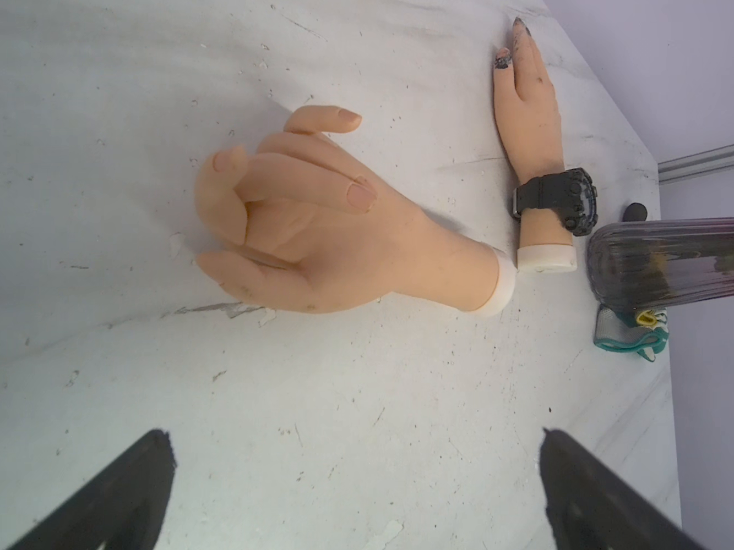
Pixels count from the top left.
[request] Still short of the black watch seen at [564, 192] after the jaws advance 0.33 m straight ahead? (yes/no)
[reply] No.
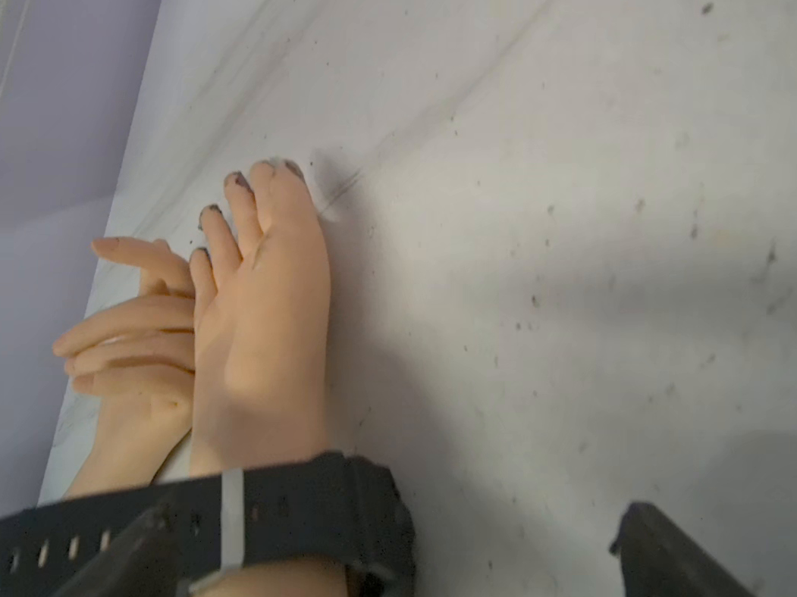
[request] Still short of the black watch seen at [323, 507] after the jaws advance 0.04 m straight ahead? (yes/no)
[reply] No.
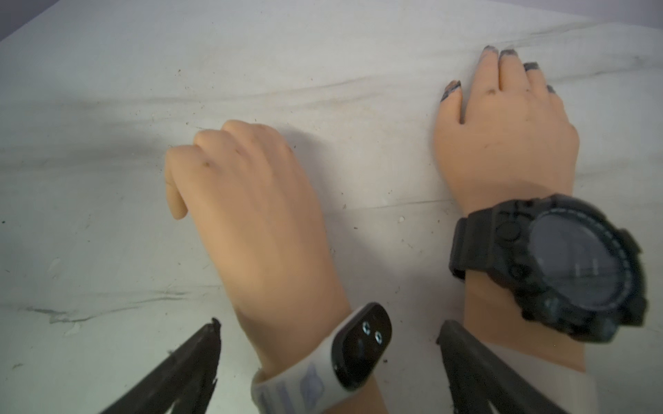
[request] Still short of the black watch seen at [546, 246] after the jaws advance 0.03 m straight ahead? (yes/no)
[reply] No.
